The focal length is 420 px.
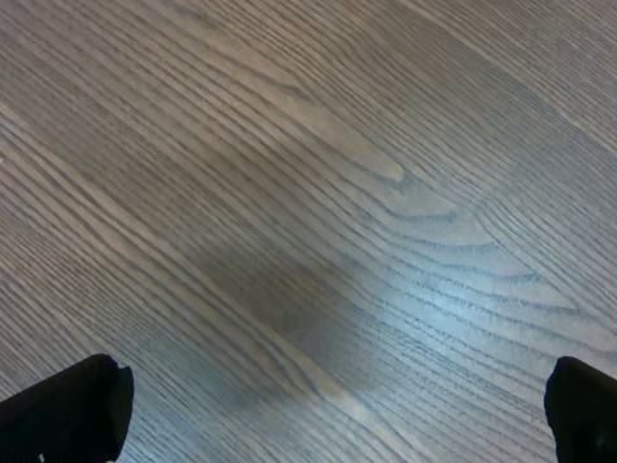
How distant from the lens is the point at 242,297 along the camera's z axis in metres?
0.246

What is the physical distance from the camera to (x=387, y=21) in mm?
260

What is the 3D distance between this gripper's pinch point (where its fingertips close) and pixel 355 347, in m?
0.154

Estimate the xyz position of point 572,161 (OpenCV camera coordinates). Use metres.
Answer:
(0.163, -0.043, 0.251)

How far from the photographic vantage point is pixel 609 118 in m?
0.253

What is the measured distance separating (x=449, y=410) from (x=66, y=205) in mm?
256

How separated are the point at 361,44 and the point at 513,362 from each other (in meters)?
0.214

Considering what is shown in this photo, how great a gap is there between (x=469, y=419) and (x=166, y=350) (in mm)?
181

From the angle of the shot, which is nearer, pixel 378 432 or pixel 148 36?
pixel 378 432

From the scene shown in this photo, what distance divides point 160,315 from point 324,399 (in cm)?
10.7

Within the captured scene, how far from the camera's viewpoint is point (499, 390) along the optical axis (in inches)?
9.47

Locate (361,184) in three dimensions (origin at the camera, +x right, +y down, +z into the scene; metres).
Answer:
(0.032, -0.028, 0.251)

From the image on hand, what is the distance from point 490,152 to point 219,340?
0.198 meters

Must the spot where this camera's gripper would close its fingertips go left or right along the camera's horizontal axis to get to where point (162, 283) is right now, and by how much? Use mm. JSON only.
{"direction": "left", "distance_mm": 88}

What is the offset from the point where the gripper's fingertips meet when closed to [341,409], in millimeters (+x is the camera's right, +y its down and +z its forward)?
(17, 69, 145)

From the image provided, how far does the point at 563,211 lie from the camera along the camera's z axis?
0.248 meters

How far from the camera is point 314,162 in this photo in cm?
25.3

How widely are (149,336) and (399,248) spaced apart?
0.155 metres

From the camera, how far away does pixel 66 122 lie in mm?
256

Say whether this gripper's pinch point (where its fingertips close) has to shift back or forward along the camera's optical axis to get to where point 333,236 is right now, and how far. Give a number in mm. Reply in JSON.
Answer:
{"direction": "forward", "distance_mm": 154}

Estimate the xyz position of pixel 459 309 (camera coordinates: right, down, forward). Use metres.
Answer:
(0.090, 0.046, 0.244)

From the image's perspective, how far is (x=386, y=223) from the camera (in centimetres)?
24.9

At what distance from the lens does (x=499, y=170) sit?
0.823 ft
